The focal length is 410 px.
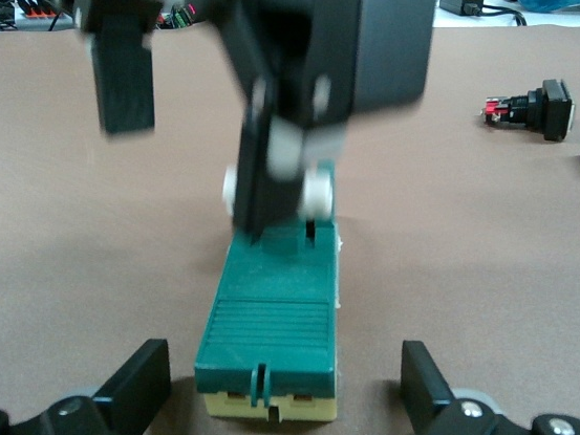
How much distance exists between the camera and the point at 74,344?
0.167m

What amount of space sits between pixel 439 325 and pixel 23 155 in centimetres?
30.7

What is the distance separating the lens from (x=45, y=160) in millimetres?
298

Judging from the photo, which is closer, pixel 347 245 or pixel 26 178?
pixel 347 245

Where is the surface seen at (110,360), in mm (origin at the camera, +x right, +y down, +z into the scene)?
(-69, 55, 160)

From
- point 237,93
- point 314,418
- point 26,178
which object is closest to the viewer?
point 314,418

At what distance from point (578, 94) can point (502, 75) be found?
79 mm

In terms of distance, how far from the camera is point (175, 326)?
0.172 metres

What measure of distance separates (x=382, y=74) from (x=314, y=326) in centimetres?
7.9

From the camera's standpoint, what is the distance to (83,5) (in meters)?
0.161

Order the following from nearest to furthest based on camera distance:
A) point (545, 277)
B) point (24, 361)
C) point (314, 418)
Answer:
1. point (314, 418)
2. point (24, 361)
3. point (545, 277)

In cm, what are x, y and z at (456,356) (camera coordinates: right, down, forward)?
(6.4, 5.4, 15.4)

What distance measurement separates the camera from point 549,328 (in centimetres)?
16.2

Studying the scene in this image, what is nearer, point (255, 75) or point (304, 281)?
point (255, 75)

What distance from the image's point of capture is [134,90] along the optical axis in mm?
185

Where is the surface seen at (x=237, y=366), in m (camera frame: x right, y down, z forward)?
(-0.016, 0.044, 0.123)

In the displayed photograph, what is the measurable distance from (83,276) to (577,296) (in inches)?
9.02

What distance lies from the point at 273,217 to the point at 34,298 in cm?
12.2

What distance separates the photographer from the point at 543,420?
0.097m

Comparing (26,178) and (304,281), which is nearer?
(304,281)

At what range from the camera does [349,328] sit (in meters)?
0.167

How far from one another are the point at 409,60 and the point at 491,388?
0.384 ft

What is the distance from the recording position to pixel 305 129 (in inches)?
4.56
